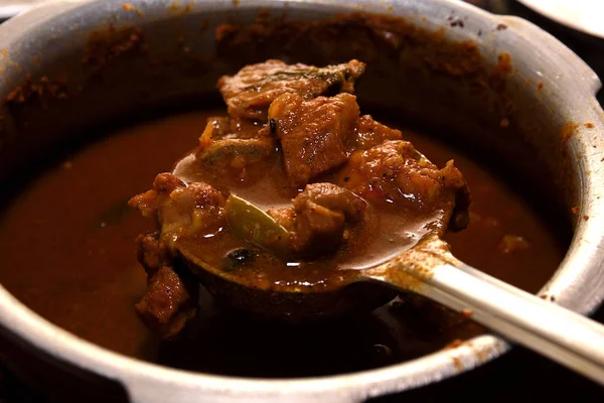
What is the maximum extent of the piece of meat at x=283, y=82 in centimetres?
roughly 4.5 cm
